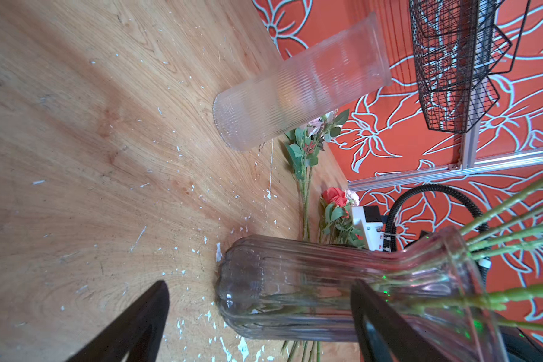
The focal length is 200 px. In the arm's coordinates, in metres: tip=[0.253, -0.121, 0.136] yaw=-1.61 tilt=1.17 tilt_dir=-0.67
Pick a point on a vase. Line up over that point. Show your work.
Vase: pixel (284, 282)
Where the gripper would land: (128, 278)
Gap right in the picture ≈ 0.100 m
Gap up in the picture ≈ -0.006 m
Picture right, in the arm's axes = (cos(yaw), sin(yaw)) = (cos(-1.61), sin(-1.61)) = (-0.039, -0.999)
Picture up, in the arm's axes = (-sin(yaw), cos(yaw)) = (0.999, -0.039)
Move = gap right × picture right + gap up × picture up = 0.100 × (-0.039, -0.999) + (-0.006) × (0.999, -0.039) = (-0.010, -0.100) m
Goal = tip + move = (0.253, -0.121) + (-0.010, -0.100) = (0.243, -0.221) m
Distance to move = √((-0.010)² + (-0.100)²) = 0.100 m
Lined up before moving (within 0.02 m)? 0.100 ≥ 0.02, so no
